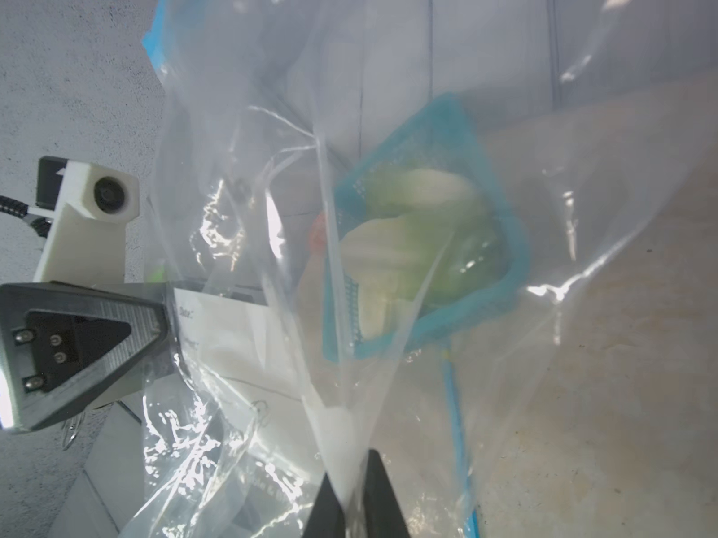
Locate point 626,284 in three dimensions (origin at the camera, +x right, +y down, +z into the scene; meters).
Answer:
(0.253, 0.014, 0.287)

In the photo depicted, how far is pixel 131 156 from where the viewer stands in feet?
1.81

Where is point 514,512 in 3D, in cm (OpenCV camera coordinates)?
(14.2, 20.8, 26.7)

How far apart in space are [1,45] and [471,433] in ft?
2.66

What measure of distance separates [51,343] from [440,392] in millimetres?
354

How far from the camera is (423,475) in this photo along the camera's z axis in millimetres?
338

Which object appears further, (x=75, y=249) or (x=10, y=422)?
(x=75, y=249)

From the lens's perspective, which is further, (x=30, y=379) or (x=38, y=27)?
(x=38, y=27)

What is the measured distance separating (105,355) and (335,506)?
151mm

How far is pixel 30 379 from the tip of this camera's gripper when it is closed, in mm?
159

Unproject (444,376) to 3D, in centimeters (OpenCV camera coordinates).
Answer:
(10.7, 12.7, 37.3)

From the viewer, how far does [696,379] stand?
23.0cm

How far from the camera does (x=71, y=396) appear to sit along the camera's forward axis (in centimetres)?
14.3

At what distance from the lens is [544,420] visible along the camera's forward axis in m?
0.28

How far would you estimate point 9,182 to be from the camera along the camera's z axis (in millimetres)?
459

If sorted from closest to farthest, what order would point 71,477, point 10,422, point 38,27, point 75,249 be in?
point 10,422 → point 75,249 → point 38,27 → point 71,477

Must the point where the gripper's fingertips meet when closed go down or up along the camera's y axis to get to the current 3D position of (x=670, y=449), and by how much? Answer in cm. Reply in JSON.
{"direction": "down", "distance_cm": 7.2}

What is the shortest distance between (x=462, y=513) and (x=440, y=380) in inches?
5.00

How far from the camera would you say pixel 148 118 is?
56.4 cm

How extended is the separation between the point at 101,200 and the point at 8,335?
77 mm

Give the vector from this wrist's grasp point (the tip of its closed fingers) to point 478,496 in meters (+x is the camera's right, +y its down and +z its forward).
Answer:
(0.119, 0.156, 0.198)

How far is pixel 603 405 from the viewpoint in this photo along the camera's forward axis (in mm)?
258

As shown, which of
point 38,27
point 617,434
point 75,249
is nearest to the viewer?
point 75,249

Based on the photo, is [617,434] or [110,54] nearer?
[617,434]

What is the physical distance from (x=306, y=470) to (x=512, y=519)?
194 millimetres

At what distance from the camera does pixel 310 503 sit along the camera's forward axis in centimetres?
6.9

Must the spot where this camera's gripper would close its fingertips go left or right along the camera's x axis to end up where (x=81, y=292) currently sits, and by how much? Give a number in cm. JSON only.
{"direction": "left", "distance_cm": 14.0}
